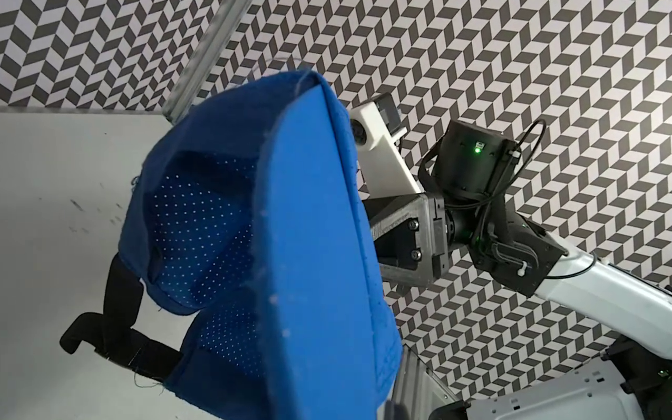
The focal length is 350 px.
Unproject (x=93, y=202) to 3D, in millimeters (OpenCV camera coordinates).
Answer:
(-347, -9, 500)

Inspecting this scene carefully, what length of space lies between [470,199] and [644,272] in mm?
567

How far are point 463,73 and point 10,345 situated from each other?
0.71 meters

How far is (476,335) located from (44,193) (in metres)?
0.78

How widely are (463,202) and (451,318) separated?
1.607 feet

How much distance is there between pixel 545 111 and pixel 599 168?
0.13m

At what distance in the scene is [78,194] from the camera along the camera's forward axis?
1.614 ft

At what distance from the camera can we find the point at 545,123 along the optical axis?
2.069 ft

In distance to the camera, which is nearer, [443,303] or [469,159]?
[469,159]

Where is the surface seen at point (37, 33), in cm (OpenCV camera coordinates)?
(-40.0, -22.0, 47.1)

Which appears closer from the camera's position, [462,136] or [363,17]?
[462,136]

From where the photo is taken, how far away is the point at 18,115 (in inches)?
20.32

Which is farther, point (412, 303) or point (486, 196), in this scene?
point (412, 303)

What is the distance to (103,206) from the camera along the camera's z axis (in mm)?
507

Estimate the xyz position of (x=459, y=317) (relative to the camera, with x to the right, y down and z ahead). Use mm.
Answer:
(258, 210, 739)

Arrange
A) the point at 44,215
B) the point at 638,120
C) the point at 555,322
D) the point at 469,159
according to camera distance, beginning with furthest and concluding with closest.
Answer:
the point at 555,322 > the point at 638,120 > the point at 44,215 > the point at 469,159

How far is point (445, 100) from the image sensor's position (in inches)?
26.19

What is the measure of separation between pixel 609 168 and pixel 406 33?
422 mm

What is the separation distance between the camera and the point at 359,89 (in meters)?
0.70

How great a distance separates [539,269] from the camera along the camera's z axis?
326 mm

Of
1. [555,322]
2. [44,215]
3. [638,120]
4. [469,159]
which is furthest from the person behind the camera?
[555,322]

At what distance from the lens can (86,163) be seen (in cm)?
54.3

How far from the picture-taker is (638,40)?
0.57 m
